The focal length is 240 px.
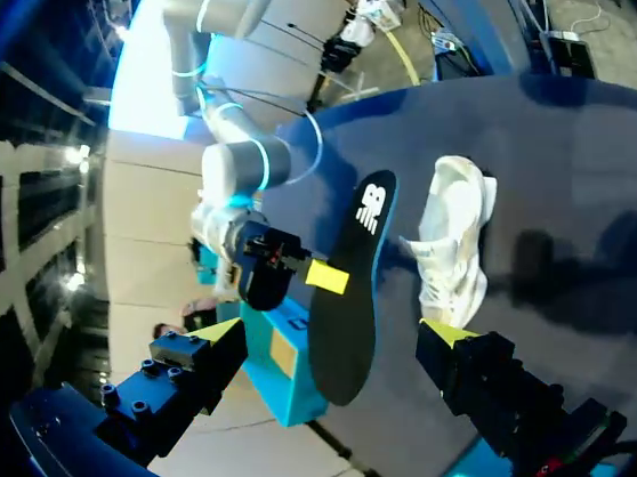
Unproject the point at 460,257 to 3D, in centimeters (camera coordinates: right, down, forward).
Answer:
(18.2, 2.5, 27.2)

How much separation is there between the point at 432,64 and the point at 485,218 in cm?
150.5

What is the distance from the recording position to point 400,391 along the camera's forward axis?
1.374ft

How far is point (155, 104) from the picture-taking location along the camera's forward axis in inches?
46.80

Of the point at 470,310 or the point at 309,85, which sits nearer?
the point at 470,310

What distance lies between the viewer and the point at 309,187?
30.29 inches

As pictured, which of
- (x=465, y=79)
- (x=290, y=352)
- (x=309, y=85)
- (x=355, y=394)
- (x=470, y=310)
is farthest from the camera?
(x=309, y=85)

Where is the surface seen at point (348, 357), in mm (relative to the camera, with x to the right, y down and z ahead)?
(28, 117, 214)

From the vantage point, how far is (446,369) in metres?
0.070

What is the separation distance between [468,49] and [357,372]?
1.011 meters

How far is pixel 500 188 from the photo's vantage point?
0.311 meters

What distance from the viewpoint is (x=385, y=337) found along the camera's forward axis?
476 millimetres

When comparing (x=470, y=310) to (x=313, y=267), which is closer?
(x=313, y=267)

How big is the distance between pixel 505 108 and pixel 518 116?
32mm

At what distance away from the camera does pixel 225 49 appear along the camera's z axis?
5.012ft

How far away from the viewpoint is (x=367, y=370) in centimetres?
19.6

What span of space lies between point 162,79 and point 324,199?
145.2cm

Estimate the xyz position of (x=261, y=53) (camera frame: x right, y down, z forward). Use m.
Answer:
(-0.556, -1.709, 1.711)

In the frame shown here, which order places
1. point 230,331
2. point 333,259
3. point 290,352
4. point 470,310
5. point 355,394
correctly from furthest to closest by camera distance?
point 290,352, point 470,310, point 333,259, point 355,394, point 230,331

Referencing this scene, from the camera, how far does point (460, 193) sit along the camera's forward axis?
33.3cm

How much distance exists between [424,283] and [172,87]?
2.280ft

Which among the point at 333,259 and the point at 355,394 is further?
the point at 333,259

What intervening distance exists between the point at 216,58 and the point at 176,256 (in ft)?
6.457
